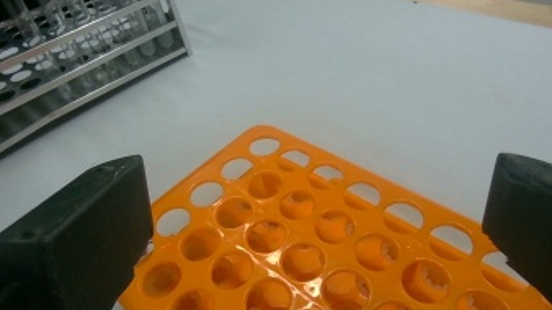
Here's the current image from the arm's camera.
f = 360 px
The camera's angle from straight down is 47 degrees.
